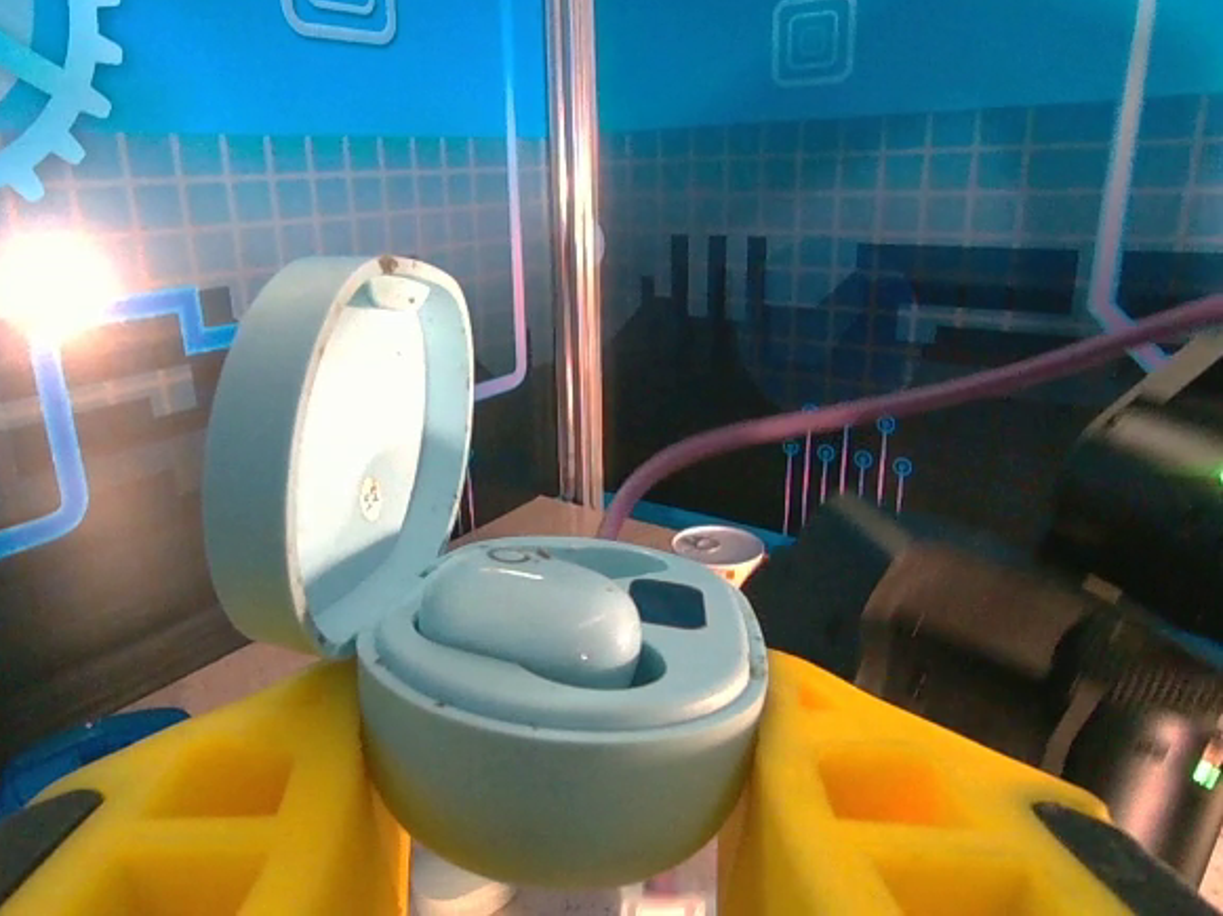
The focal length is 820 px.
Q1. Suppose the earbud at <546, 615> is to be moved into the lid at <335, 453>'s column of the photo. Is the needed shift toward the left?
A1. yes

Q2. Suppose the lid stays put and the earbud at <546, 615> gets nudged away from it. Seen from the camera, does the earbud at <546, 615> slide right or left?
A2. right

